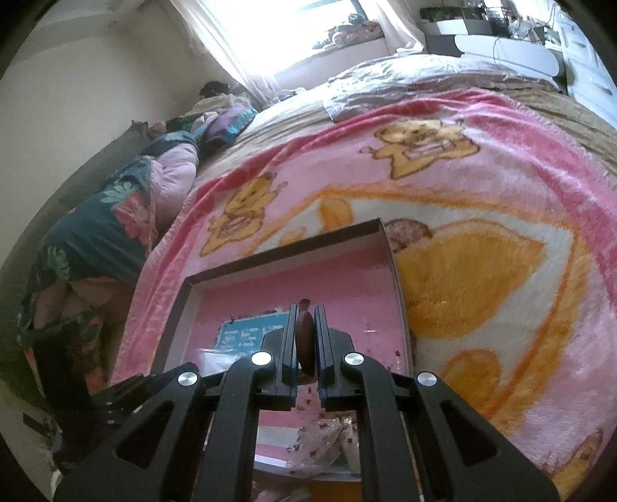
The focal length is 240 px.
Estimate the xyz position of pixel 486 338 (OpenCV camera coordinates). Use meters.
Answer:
(0.144, 0.067, 0.139)

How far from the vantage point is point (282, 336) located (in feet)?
0.305

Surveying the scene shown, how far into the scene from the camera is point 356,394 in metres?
0.063

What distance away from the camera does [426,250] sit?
0.727 ft

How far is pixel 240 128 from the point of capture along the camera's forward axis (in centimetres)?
115.4

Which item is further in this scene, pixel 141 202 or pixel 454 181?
pixel 141 202

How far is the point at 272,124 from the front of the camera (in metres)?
0.913

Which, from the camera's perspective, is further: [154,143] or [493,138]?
[154,143]

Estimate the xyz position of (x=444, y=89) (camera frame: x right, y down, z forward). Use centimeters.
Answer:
(37.7, -44.6, 44.5)

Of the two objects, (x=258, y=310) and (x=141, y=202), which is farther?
(x=141, y=202)

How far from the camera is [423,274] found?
20.8 centimetres

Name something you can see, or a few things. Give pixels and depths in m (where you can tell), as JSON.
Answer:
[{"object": "box", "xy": [193, 289], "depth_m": 0.343}, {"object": "floral quilt", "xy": [96, 231]}, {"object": "brown snap hair clip", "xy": [304, 340], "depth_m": 0.094}]

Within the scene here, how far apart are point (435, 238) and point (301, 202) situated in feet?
0.752

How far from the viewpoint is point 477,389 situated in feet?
0.392

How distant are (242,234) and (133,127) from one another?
2037 millimetres

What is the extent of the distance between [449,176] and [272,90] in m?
2.484

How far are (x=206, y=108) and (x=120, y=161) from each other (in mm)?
952

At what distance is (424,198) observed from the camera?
0.265m
